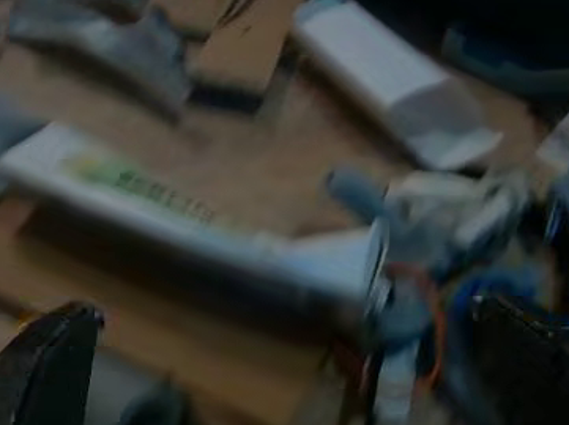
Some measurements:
[INFO] nearer to lens (the spot at pixel (565, 218) / the spot at pixel (158, 60)): spot at pixel (565, 218)
[INFO] far object the spot at pixel (76, 73) vs the spot at pixel (435, 161): spot at pixel (76, 73)
[INFO] the spot at pixel (290, 200) distance from lens (m): 0.24
[INFO] camera distance the spot at pixel (227, 10) minus the spot at pixel (438, 306) (m): 0.14
